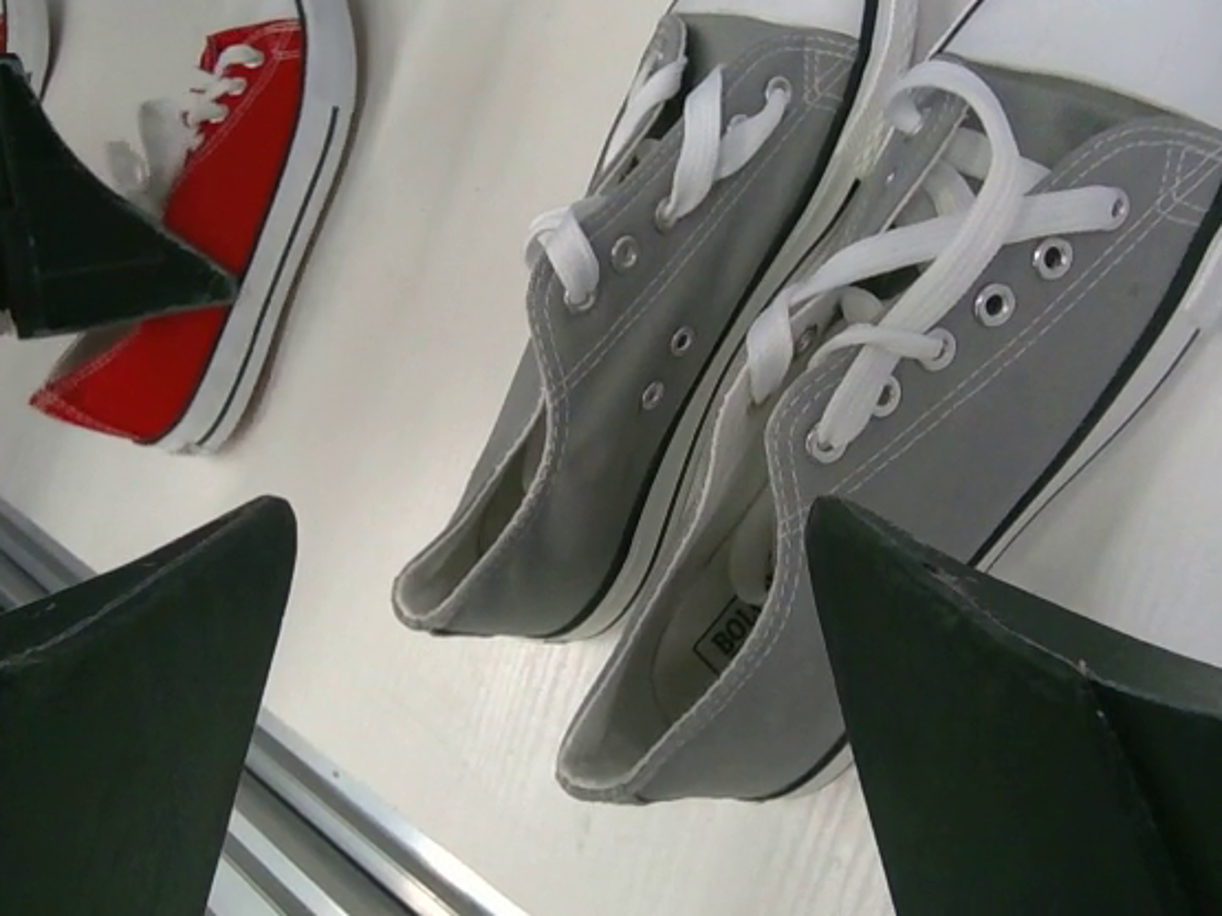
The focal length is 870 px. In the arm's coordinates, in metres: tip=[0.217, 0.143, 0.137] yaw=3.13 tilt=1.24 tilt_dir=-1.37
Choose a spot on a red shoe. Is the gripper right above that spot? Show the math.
Red shoe: at (245, 155)
Spot straight below the gripper: (712, 557)
Gap right in the image ~ -0.211 m
Gap up in the image ~ 0.189 m
Image right, in the arm's axes = (cos(yaw), sin(yaw)) = (cos(3.13), sin(3.13)) = (-1.000, 0.012)
Image up, in the arm's axes = (-sin(yaw), cos(yaw)) = (-0.012, -1.000)
Move = gap right * image right + gap up * image up = -0.211 * (-1.000, 0.012) + 0.189 * (-0.012, -1.000) = (0.209, -0.192) m
Target = tip + move = (0.217, 0.143) + (0.209, -0.192) = (0.426, -0.049) m
Distance to move = sqrt(0.209**2 + (-0.192)**2) = 0.284 m
Lined up (within 0.02 m)? 0.284 >= 0.02, so no
